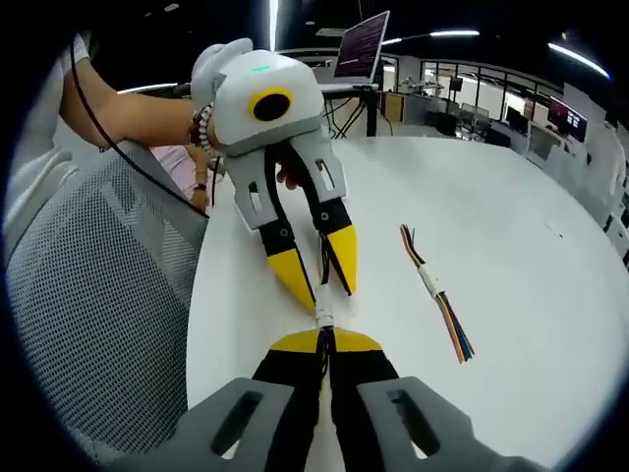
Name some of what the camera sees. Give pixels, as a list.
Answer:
- spare cable [437, 296]

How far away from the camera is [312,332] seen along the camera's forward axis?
10.3 centimetres

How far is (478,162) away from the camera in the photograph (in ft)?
1.39

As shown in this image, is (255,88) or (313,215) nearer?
(255,88)

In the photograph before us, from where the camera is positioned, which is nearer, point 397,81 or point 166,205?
point 166,205

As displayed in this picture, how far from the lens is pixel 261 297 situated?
17.5cm

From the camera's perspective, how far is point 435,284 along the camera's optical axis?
0.16 meters

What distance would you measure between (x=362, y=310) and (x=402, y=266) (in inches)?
2.47

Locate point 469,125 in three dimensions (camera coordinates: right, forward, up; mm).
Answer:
(3230, 3172, 2513)

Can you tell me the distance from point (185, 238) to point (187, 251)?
18 mm

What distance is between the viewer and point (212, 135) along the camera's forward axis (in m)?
0.16

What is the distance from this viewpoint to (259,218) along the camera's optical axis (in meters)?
0.15

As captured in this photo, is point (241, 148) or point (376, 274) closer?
point (241, 148)

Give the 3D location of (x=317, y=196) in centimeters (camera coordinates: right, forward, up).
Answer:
(-0.3, 14.9, 3.2)

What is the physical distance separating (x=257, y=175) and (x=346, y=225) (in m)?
0.08

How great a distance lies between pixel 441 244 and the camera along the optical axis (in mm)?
210

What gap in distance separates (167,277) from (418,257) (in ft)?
0.88

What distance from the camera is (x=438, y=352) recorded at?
4.92 inches
